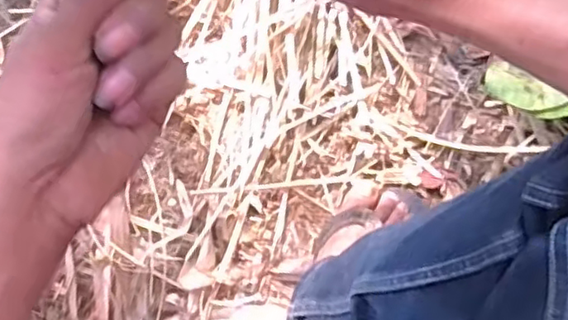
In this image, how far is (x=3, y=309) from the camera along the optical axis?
0.257 metres

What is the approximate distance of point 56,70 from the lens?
23.1cm

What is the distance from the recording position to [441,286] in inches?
15.66

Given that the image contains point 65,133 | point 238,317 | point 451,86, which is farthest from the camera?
point 451,86

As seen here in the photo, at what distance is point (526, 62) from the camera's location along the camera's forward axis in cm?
25.9

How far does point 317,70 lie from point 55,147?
0.513 metres

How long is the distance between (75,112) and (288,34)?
500 millimetres

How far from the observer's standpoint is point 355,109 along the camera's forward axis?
718mm

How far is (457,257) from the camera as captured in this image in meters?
0.380

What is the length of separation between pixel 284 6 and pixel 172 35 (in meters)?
0.496

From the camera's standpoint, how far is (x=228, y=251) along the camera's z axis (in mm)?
678

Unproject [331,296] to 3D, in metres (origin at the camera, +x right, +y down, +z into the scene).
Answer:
(0.036, 0.106, 0.526)

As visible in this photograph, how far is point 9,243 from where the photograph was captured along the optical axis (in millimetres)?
245

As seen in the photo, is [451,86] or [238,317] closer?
[238,317]

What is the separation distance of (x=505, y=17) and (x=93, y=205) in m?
0.182

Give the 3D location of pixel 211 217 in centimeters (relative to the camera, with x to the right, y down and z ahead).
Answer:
(-7.8, 5.9, 67.5)

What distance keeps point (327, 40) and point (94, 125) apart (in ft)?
1.687

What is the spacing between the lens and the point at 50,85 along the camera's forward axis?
0.230m

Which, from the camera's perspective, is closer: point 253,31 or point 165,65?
point 165,65

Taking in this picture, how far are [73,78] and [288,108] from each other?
1.563 ft

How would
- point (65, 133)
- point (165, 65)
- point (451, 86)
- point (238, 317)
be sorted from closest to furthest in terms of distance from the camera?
point (65, 133)
point (165, 65)
point (238, 317)
point (451, 86)

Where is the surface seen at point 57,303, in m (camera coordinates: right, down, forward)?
(-0.240, 0.148, 0.675)
